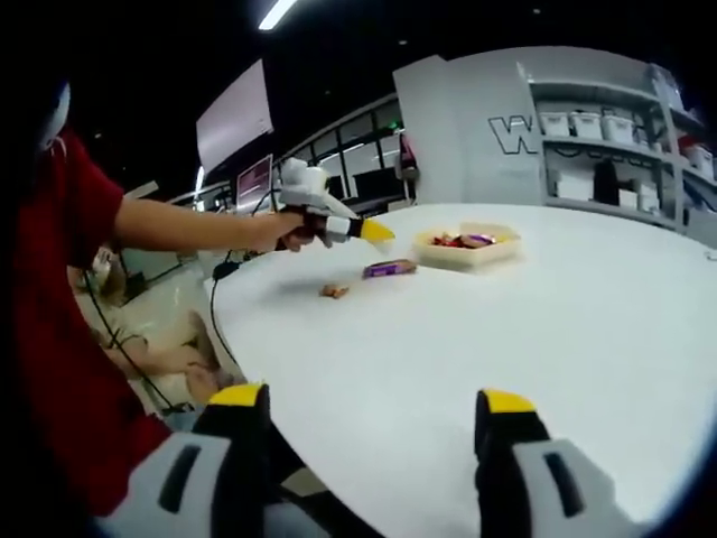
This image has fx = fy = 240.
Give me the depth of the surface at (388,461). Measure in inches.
Maybe 4.3 inches.
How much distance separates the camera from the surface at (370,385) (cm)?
Its depth is about 17.4 centimetres.
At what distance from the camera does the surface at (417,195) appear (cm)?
The depth is 265.0 centimetres.
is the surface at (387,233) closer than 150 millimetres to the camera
No
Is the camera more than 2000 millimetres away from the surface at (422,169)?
Yes
